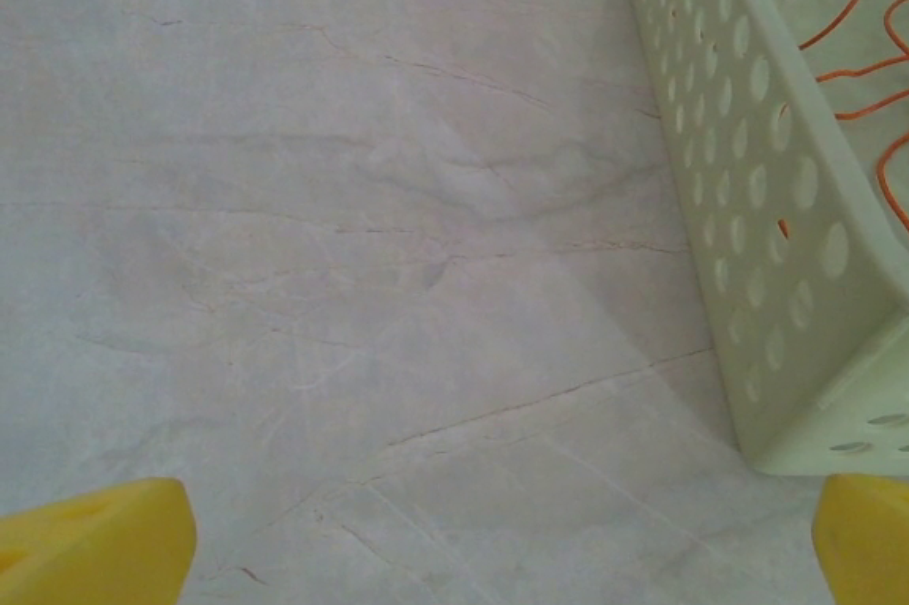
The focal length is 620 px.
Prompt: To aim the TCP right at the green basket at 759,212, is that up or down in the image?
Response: up

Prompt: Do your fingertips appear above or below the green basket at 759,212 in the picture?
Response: below

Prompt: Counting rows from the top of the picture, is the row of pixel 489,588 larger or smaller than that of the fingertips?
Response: larger

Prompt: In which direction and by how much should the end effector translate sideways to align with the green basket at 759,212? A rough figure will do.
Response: right 5 cm

